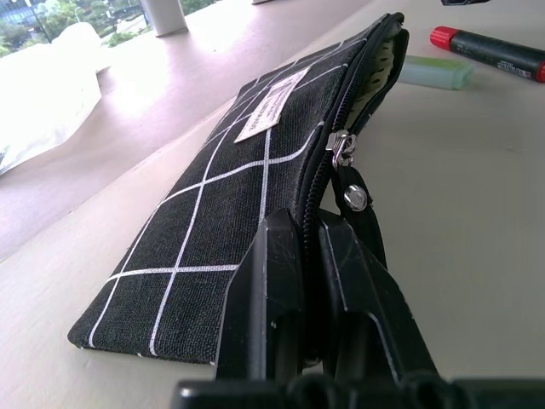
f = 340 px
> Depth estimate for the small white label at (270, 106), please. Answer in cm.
16.0 cm
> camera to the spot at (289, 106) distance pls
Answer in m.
0.144 m
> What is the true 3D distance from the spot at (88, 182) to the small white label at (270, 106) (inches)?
5.6 in
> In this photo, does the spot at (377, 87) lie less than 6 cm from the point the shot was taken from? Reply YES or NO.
NO
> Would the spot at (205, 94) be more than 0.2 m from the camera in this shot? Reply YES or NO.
YES
